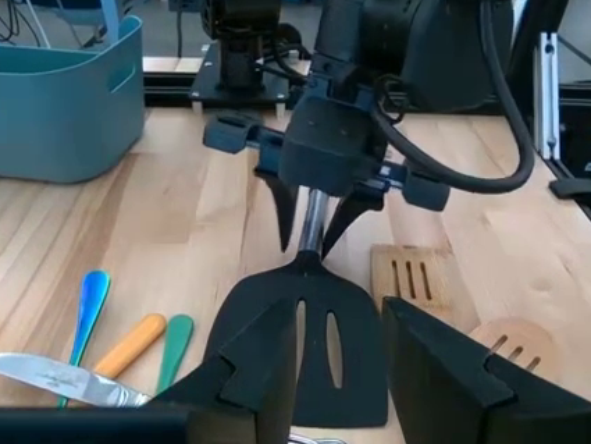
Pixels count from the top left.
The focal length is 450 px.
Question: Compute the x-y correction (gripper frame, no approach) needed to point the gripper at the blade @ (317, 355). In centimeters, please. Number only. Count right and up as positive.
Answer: (0.1, -11.3)

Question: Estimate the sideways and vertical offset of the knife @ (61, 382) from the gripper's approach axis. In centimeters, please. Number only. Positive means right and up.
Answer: (-15.4, -11.5)

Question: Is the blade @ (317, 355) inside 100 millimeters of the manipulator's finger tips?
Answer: No.

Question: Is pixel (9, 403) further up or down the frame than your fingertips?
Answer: Down.

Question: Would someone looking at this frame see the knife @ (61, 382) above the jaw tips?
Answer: No.

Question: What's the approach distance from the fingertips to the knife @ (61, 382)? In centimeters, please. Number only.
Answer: 12.7

